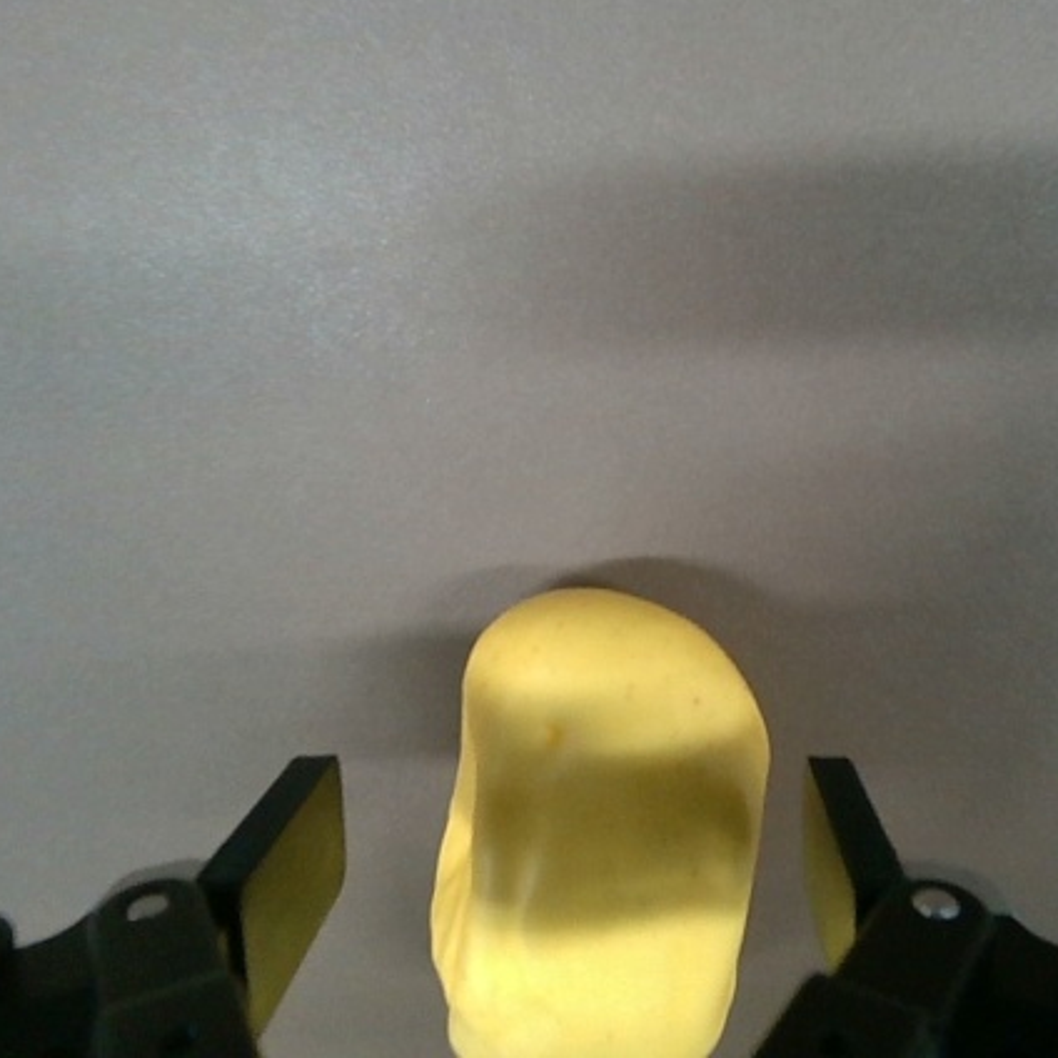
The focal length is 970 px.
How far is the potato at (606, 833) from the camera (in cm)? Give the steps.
Real span ~ 5.4 cm
Endpoints: (449, 811), (757, 854)
Span in pixels = sqrt((757 - 449)**2 + (854 - 811)**2) = 311 px
Depth = focal length * real span / span in pixels = 970 * 5.4 / 311 = 16.8 cm
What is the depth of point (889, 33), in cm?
16.4
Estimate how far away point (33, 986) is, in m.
0.103
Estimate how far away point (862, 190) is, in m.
0.170
